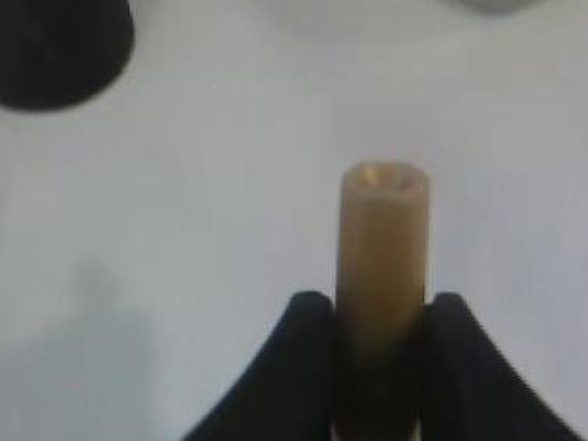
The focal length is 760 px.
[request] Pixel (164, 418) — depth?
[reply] 313 mm
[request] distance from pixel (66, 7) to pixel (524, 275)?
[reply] 224 mm
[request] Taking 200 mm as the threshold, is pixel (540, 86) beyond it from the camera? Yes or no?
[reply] yes
